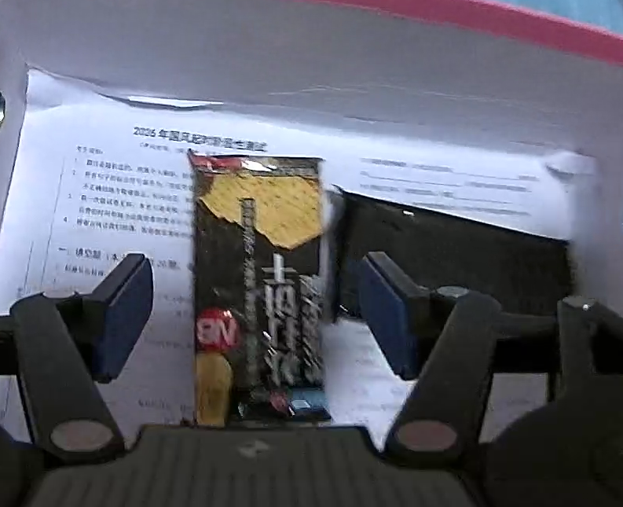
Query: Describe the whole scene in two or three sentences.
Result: A black gripper with two open fingers reaches into a light-coloured box with a pinkish-red rim. Inside, a glossy black and yellow packet with a red spot lies between the fingers, and a plain black packet lies to its right. Both rest on white paper printed with Chinese text.
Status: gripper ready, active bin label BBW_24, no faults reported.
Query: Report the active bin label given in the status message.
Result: The active bin label is BBW_24.
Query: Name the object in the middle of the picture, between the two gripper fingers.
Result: A black and yellow printed packet
Query: How far away does the plain black packet at 459,254 sit from the point where this was shot?
Result: It's roughly 261 millimetres from the lens.
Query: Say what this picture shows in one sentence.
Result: A robot gripper is held over a box containing printed paper and two dark packets.
Query: Give the 3D distance separating the point at 261,273 and the plain black packet at 459,254.
Result: Roughly 90 millimetres.
Query: Need depth of the point at 261,273 from the camera.
Result: Approximately 238 millimetres.
